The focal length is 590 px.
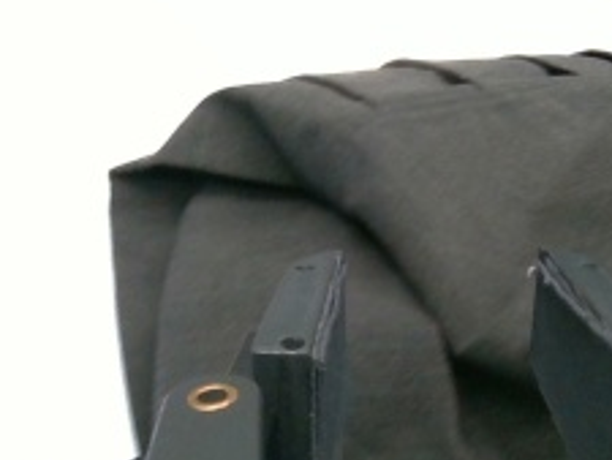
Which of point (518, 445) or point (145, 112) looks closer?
point (518, 445)

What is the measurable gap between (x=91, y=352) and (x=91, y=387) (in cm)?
1.3

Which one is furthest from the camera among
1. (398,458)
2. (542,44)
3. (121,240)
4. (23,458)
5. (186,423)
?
(542,44)

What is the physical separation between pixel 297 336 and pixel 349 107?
12.4 centimetres

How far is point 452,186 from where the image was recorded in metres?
0.168

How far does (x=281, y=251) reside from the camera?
0.190 m

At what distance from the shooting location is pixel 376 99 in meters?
0.192

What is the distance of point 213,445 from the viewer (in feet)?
0.202

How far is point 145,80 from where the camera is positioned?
30.3 cm

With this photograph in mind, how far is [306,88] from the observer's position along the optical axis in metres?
0.202

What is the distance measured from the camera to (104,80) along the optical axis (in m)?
0.298

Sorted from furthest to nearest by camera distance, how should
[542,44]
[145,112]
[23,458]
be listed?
[542,44]
[145,112]
[23,458]

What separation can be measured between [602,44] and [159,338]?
1.306ft

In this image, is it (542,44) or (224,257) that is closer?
(224,257)

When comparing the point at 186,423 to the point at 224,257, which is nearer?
the point at 186,423

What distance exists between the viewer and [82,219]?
22.9 centimetres

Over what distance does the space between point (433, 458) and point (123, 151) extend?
195 mm

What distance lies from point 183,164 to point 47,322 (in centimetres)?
6.8

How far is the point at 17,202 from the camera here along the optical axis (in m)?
0.231

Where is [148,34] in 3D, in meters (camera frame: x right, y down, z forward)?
(-0.083, -0.104, 0.335)

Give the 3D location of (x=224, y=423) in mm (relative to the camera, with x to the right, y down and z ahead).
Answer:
(-9, 21, 65)

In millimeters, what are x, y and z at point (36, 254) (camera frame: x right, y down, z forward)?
(-91, 9, 214)

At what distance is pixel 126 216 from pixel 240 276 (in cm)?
6.0
